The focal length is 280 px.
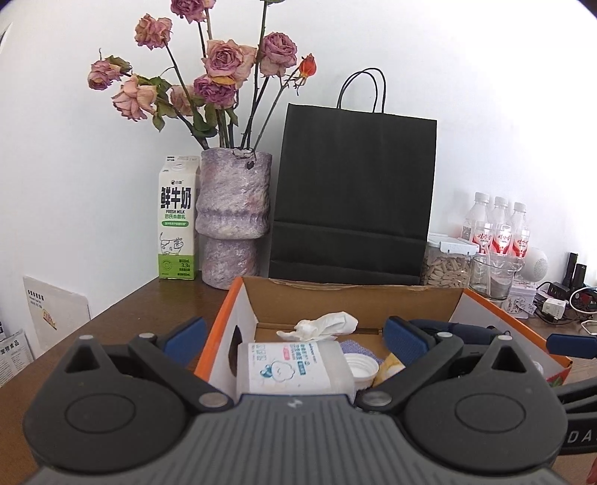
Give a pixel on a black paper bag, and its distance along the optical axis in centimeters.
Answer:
(350, 194), 43.7 centimeters

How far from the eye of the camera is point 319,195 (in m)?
0.443

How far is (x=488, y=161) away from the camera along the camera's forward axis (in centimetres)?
49.8

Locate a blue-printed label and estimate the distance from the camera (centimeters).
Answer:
(294, 367), 19.2 centimeters

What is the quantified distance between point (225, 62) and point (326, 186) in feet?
0.812

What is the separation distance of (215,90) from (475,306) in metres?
0.476

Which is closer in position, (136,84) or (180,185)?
(136,84)

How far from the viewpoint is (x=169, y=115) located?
1.256 ft

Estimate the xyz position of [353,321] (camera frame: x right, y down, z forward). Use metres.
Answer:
(0.071, 0.088, 0.330)

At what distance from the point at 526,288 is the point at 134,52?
1066 millimetres

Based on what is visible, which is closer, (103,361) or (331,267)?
(103,361)

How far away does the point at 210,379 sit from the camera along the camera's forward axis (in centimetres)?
16.2

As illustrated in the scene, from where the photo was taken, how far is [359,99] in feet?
1.638

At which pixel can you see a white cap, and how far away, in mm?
[360, 367], 225 mm

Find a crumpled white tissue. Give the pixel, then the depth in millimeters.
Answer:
[324,325], 323 millimeters

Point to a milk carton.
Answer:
(175, 220)

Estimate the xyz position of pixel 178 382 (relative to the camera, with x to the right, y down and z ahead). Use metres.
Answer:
(-0.032, 0.036, 0.064)

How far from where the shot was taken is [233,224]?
44.5 centimetres

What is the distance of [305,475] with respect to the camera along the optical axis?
0.037 m

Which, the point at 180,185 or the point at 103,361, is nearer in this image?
the point at 103,361

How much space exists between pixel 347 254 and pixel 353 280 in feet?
0.145

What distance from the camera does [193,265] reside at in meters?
0.506

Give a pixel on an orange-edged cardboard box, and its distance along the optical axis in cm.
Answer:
(222, 317), 23.4 cm
